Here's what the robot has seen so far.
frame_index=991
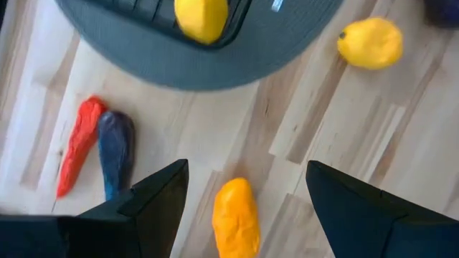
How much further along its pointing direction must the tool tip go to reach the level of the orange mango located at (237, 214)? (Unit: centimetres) 11.1 centimeters
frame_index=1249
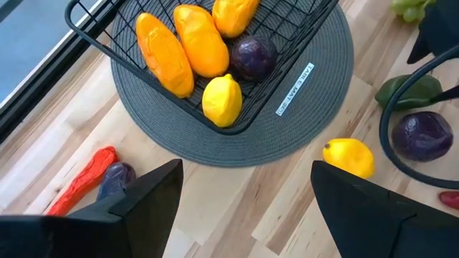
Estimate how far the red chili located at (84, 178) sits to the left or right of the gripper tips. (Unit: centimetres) Left by 20.0 centimeters
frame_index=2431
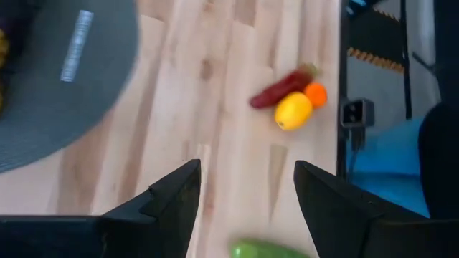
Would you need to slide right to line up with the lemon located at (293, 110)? Yes
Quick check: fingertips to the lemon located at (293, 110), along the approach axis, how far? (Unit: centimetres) 23.2 centimeters
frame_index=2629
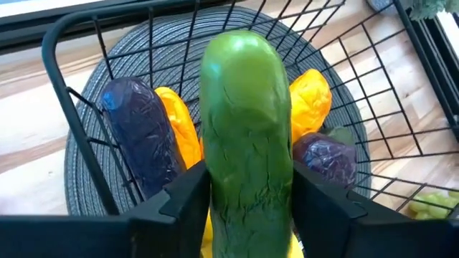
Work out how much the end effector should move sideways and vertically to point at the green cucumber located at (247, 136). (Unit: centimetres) Left by 0.4 centimeters, up by 2.5 centimeters
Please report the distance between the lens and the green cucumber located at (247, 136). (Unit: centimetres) 8.4 centimeters
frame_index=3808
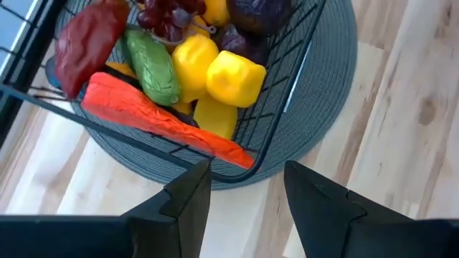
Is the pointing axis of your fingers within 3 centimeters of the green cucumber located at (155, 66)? No
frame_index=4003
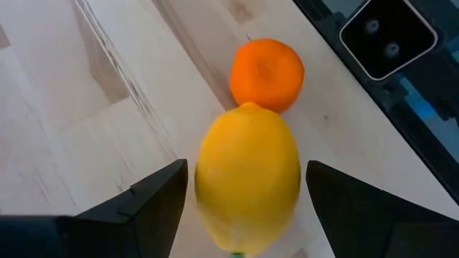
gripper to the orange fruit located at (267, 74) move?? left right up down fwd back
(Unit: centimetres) Right by 0.8 centimeters, up by 4.2 centimeters, forward by 2.6 centimeters
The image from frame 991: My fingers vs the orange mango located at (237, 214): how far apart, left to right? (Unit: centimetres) Left by 0.4 centimeters
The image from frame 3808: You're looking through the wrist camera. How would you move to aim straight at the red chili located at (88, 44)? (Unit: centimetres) Left by 12.2 centimeters, up by 5.8 centimeters
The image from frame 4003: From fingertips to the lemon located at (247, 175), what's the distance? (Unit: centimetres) 1.8 centimeters
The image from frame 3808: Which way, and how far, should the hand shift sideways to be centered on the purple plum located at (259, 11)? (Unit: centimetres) Right by 1.4 centimeters
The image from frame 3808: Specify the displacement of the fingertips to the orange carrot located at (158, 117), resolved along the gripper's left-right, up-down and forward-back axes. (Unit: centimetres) Left by 6.4 centimeters, up by 0.6 centimeters, forward by 6.8 centimeters
